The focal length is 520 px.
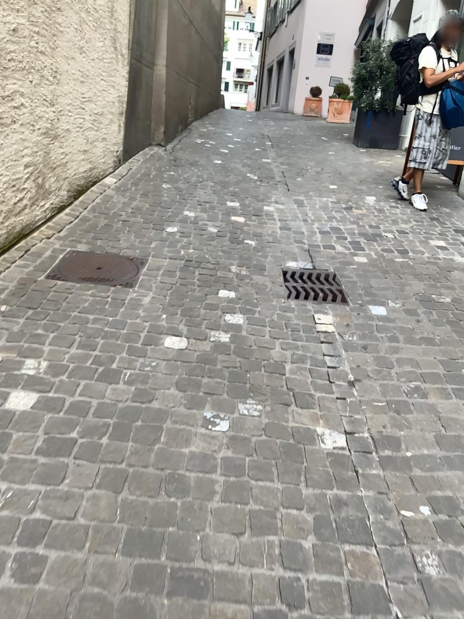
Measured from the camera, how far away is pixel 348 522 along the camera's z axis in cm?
160

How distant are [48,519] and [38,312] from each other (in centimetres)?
129

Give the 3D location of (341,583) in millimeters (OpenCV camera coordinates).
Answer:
(298, 762, 1410)

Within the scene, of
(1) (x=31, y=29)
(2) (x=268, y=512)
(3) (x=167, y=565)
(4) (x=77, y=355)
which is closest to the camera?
(3) (x=167, y=565)

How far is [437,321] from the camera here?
289cm

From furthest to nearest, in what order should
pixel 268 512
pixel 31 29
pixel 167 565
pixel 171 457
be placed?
pixel 31 29 → pixel 171 457 → pixel 268 512 → pixel 167 565

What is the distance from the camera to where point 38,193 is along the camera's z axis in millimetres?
3416

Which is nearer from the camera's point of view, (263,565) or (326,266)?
(263,565)

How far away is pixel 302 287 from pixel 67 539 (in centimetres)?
212

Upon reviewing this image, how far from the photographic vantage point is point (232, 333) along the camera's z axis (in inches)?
101

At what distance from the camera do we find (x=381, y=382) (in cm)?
233

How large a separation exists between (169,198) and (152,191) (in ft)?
0.89

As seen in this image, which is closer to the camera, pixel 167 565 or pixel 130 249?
pixel 167 565

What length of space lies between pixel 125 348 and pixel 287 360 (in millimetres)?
746

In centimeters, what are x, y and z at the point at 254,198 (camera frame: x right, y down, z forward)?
(22, -99, 492)

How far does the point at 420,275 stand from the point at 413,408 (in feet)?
5.15

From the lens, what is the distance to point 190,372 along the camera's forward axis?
7.31ft

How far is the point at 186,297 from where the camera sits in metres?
2.88

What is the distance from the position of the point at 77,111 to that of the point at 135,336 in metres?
2.35

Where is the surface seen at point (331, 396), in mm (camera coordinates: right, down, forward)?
(425, 398, 2201)

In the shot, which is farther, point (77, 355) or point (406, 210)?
point (406, 210)

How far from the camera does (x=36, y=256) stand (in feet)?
10.5

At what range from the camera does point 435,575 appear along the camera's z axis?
1477mm
